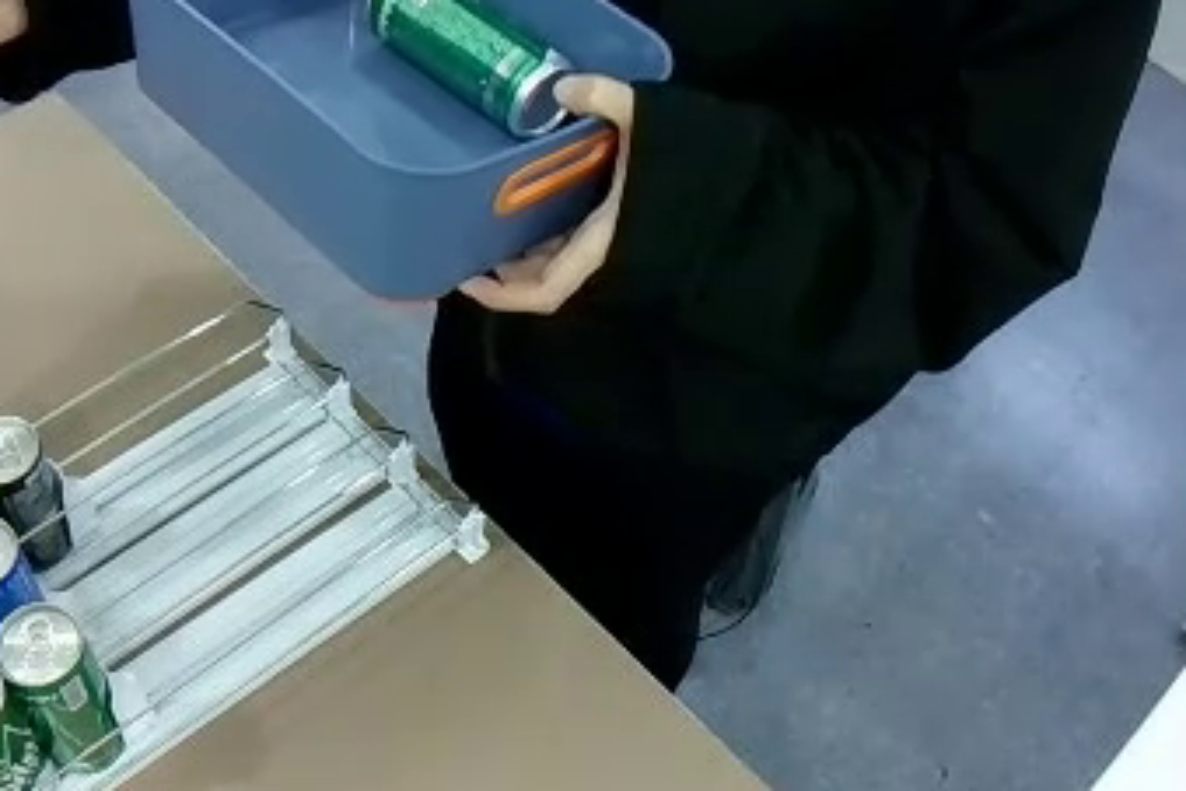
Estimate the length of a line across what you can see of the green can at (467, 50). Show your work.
Actual size ≈ 5.0 cm
Edges: (445, 85), (493, 12)
Size in pixels = sqrt((493 - 445)^2 + (85 - 12)^2) = 87 px
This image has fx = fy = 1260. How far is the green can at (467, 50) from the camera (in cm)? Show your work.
Distance from the camera = focal length * actual size / size in pixels = 1260 * 5.0 / 87 = 72.4 cm
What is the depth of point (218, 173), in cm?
230.6
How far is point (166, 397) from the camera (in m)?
0.93
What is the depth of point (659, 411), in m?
0.84
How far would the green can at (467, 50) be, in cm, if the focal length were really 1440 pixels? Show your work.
Distance from the camera = focal length * actual size / size in pixels = 1440 * 5.0 / 87 = 82.8 cm
